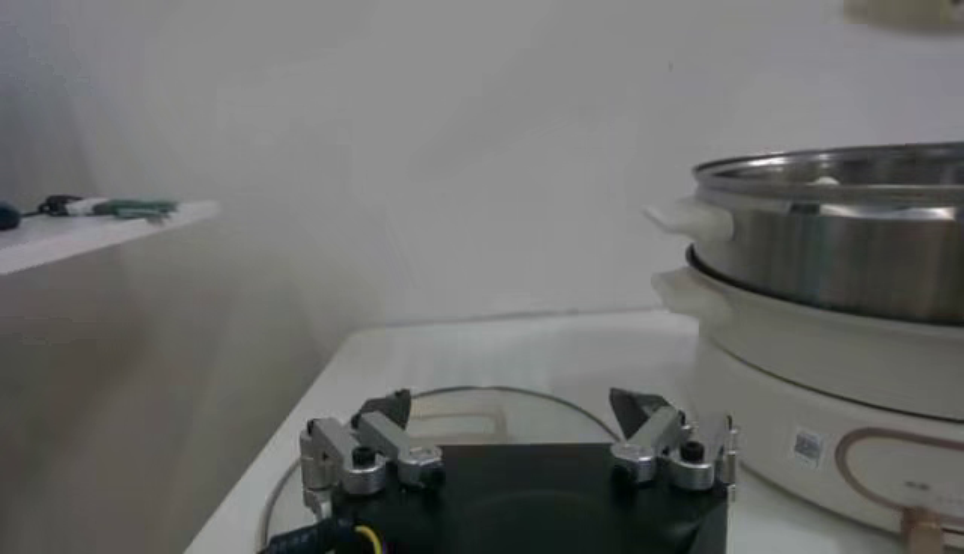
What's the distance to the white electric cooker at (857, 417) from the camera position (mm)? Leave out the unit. 290
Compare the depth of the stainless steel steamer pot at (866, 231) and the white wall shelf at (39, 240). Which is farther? white wall shelf
